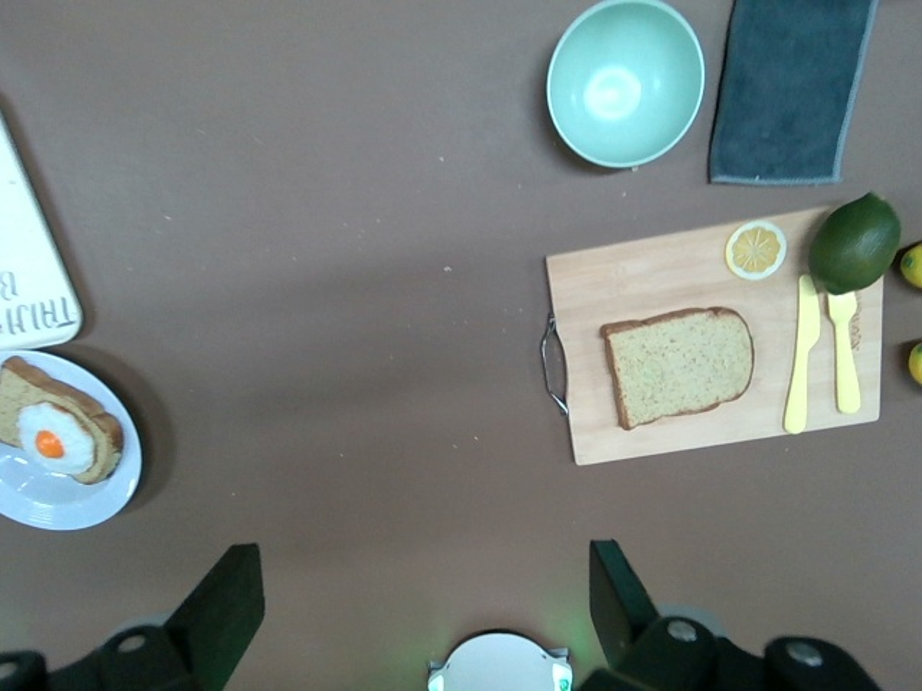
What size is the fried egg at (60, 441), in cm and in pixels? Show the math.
Physical size ≈ 9.0 cm
Opposite edges: (18, 417), (93, 461)
Apparent size = √((93 − 18)² + (461 − 417)²) = 87 px
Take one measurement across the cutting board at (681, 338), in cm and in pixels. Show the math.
Physical size ≈ 23.9 cm
Opposite edges: (563, 356), (796, 322)
Apparent size = √((796 − 563)² + (356 − 322)²) = 235 px
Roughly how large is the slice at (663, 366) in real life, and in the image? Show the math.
Physical size ≈ 14.5 cm
Opposite edges: (613, 377), (754, 348)
Apparent size = √((754 − 613)² + (377 − 348)²) = 144 px
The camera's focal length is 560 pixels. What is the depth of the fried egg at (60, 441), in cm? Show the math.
Distance from the camera = focal length × physical size / apparent size = 560 × 9.0 / 87 = 57.9 cm
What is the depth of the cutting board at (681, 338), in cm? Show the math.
Distance from the camera = focal length × physical size / apparent size = 560 × 23.9 / 235 = 57.0 cm
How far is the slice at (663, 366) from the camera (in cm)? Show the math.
Distance from the camera = focal length × physical size / apparent size = 560 × 14.5 / 144 = 56.4 cm
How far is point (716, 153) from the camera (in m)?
0.527
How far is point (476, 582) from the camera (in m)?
0.683
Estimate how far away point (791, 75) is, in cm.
50.5
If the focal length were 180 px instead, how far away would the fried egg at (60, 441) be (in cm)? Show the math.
Distance from the camera = focal length × physical size / apparent size = 180 × 9.0 / 87 = 18.6 cm
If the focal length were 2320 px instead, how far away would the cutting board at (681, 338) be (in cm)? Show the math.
Distance from the camera = focal length × physical size / apparent size = 2320 × 23.9 / 235 = 235.9 cm
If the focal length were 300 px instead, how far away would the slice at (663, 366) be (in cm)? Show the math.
Distance from the camera = focal length × physical size / apparent size = 300 × 14.5 / 144 = 30.2 cm
